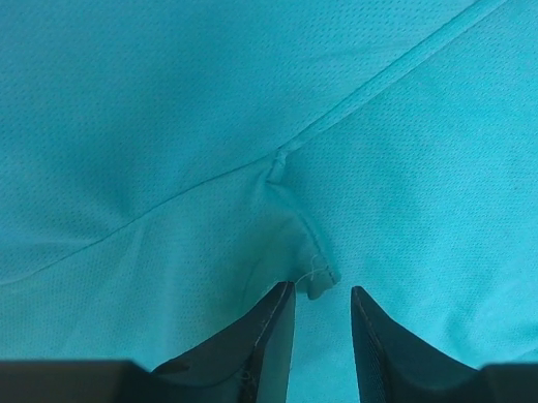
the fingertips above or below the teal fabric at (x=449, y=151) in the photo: Below
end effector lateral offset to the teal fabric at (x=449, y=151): Right 5 centimetres
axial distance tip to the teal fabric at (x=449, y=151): 4 centimetres
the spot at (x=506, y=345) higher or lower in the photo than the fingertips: Lower
